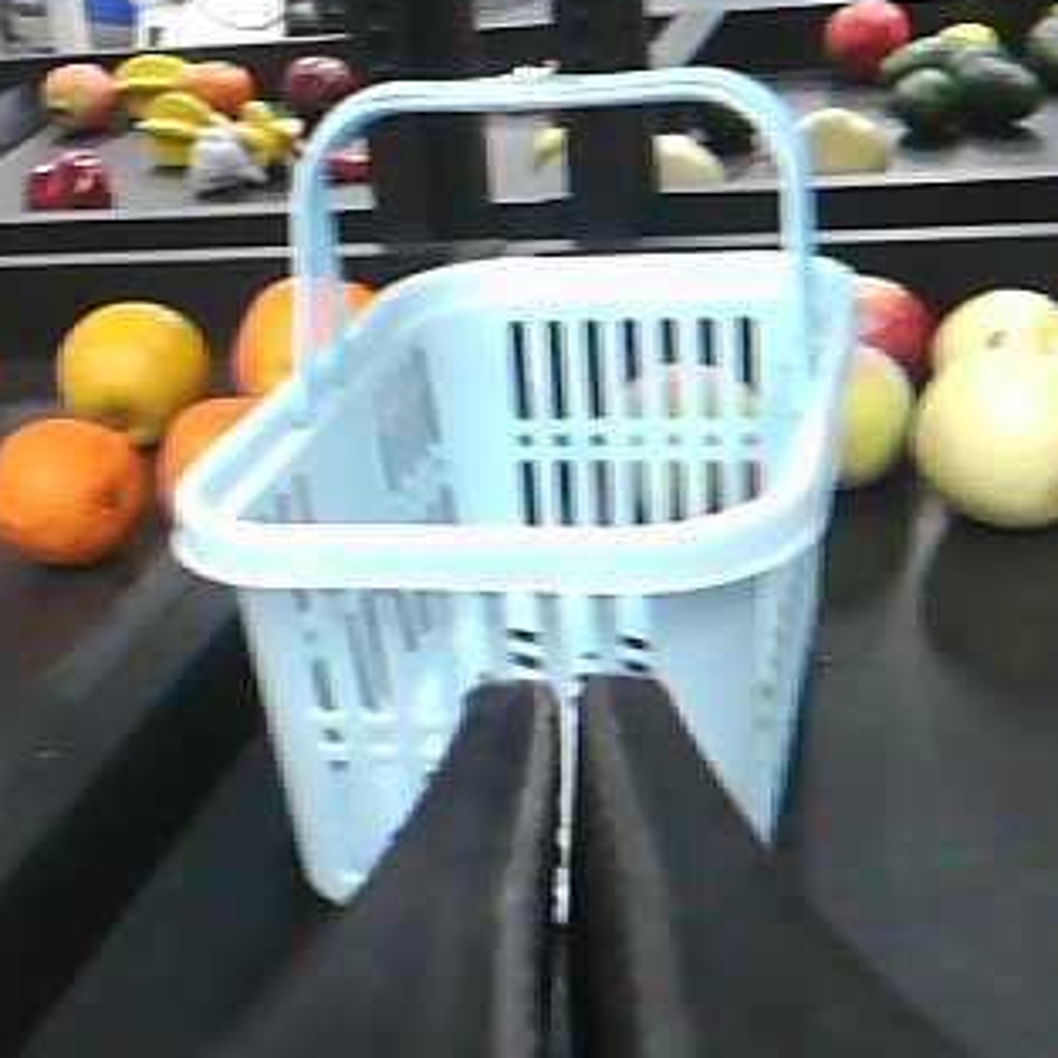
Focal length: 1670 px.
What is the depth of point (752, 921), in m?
0.085
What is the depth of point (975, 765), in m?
0.609
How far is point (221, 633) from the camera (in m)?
0.626
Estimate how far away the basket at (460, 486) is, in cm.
51.2
